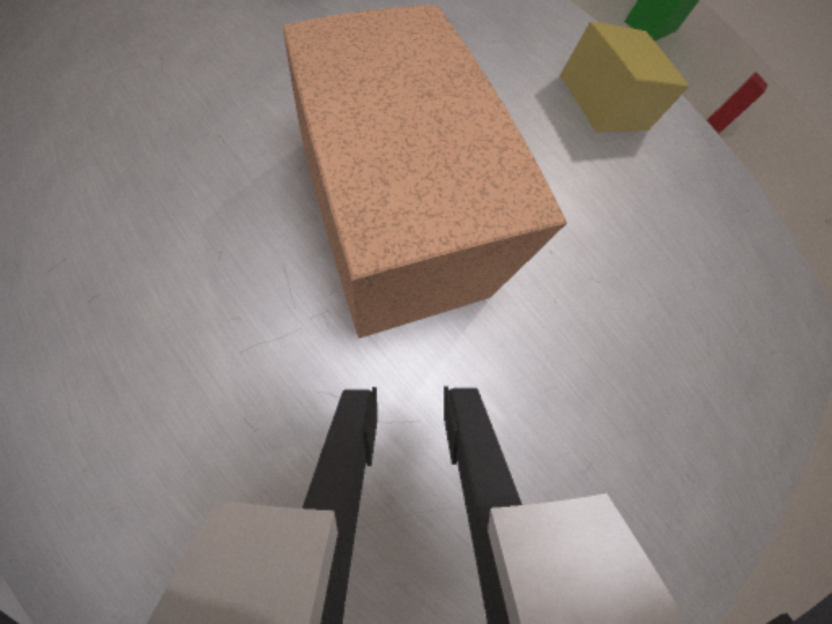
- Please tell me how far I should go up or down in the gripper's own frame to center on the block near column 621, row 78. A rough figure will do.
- 14 centimetres up
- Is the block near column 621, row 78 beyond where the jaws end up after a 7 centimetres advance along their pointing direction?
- yes
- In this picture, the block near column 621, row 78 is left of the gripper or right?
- right
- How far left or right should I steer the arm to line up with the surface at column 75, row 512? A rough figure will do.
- 18 centimetres left
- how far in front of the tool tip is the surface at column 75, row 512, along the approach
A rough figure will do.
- roughly 2 centimetres
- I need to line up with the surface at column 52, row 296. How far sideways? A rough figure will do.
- 21 centimetres left
